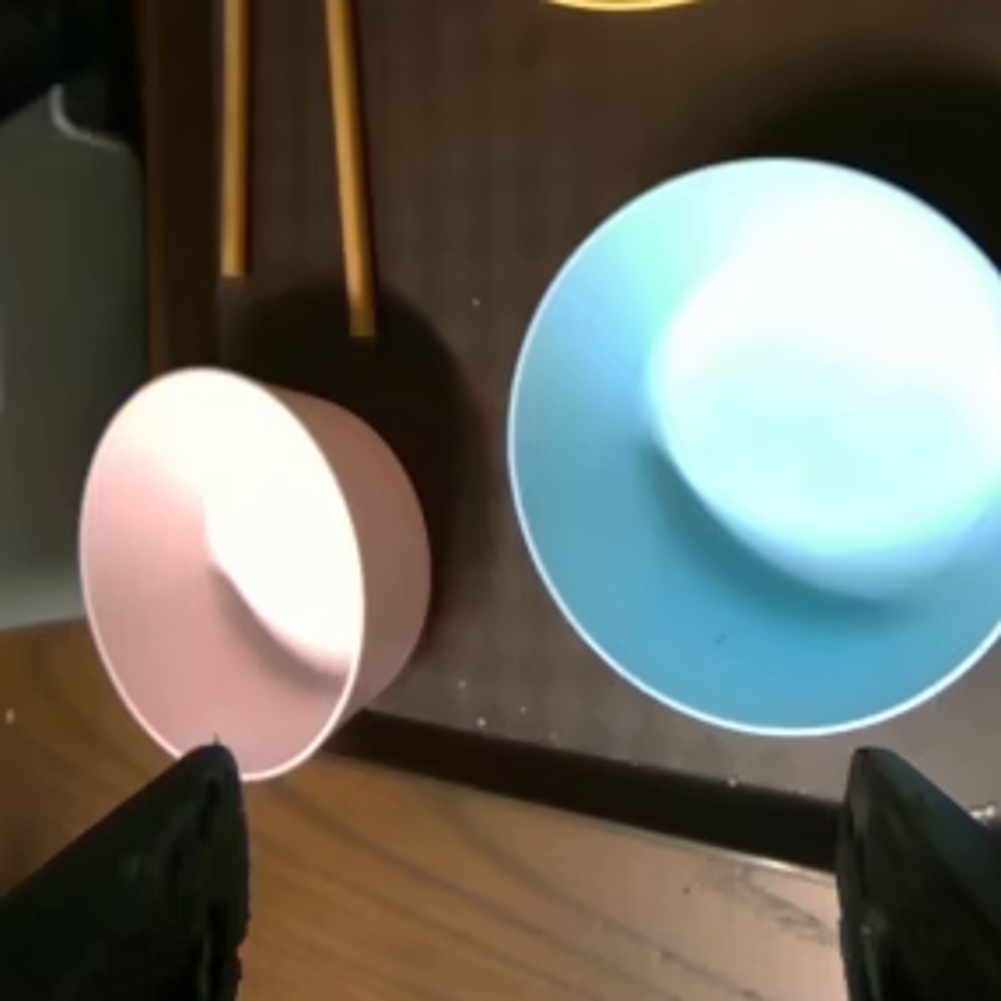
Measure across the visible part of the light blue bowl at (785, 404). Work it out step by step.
Real size ≈ 12.1 cm
Opposite edges: (785, 162), (785, 733)
Apparent size = 733 - 162 = 571 px
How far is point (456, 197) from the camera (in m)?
0.33
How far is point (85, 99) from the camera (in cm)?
38.6
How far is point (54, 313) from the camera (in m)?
0.38
